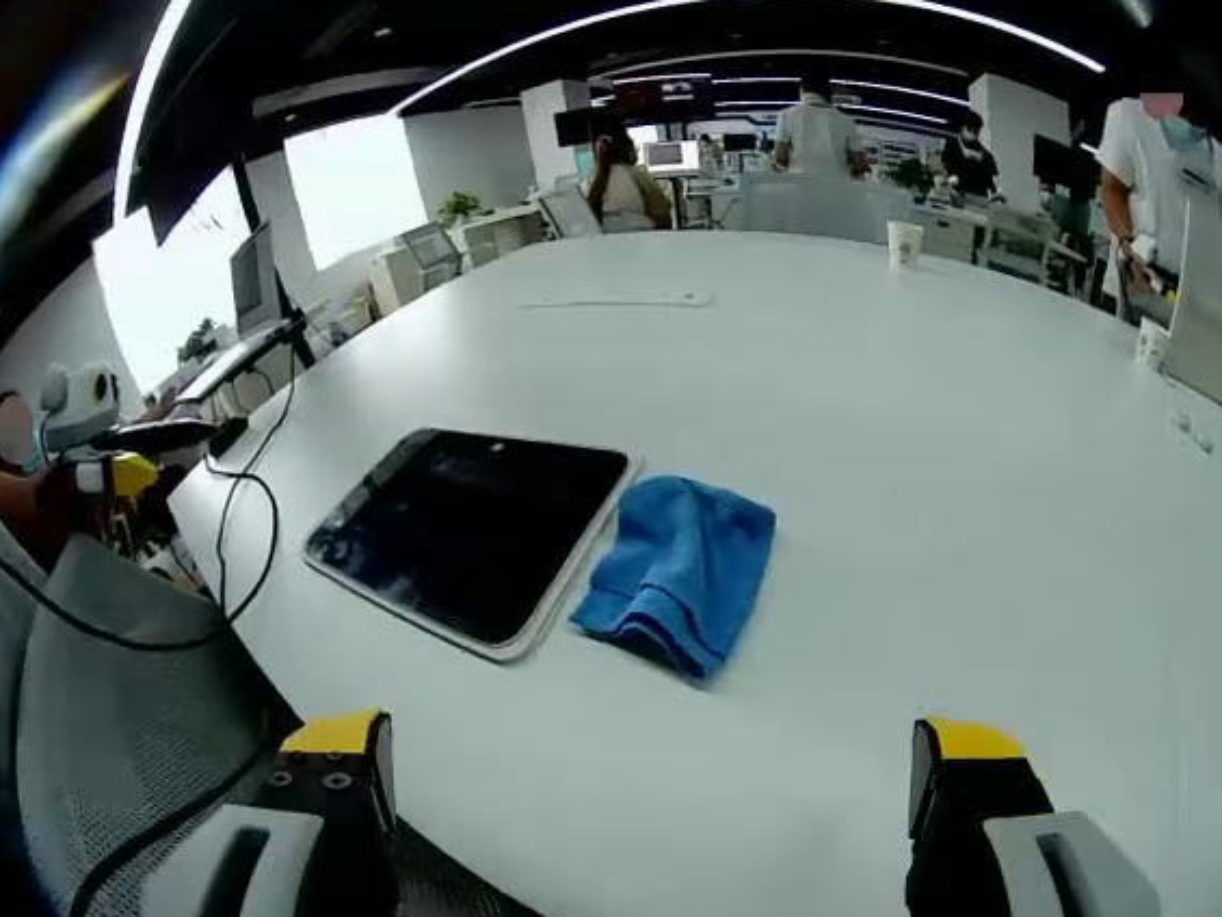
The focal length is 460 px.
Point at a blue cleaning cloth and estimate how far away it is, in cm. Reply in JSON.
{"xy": [673, 593], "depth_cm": 19.1}
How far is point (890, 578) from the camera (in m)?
0.204
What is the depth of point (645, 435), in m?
0.322
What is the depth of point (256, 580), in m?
0.280
